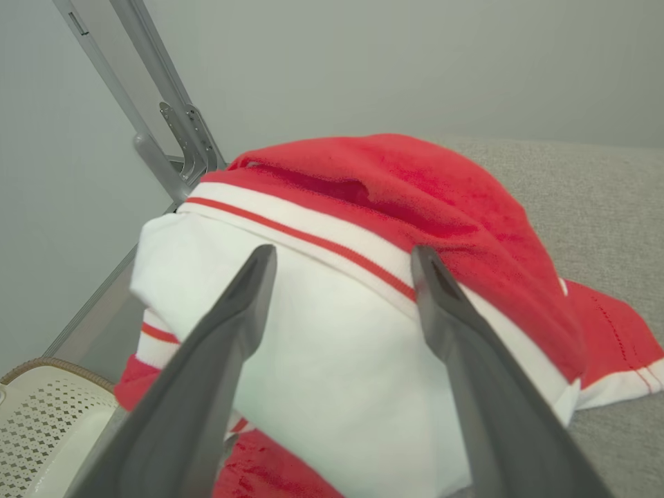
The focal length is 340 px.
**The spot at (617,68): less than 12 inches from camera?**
no

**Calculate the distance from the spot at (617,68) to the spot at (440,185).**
19.3 inches

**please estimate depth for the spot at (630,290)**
6.2 inches

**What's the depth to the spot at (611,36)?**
15.4 inches

